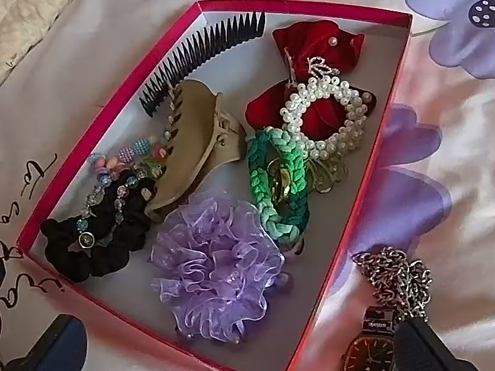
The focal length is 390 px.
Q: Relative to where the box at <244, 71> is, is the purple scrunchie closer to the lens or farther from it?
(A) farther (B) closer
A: B
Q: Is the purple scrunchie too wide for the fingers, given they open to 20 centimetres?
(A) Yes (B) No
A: B
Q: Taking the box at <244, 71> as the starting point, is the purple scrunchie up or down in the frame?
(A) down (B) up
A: A
